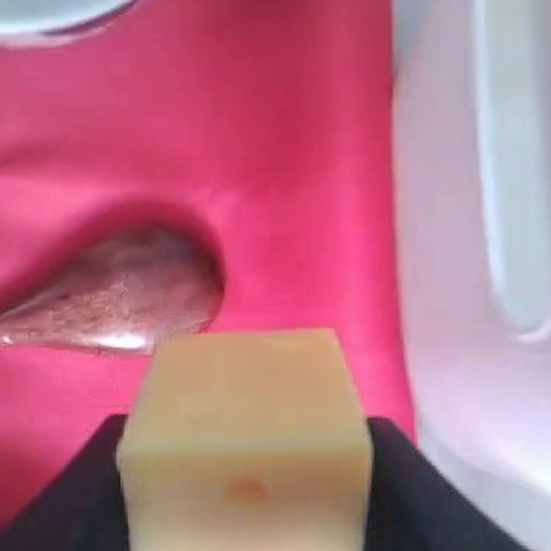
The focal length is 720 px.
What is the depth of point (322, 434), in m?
0.094
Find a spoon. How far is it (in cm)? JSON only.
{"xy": [146, 285], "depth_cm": 21.7}
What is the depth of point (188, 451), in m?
0.091
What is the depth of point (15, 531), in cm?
8.1
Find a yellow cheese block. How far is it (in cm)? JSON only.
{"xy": [246, 447], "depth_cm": 9.2}
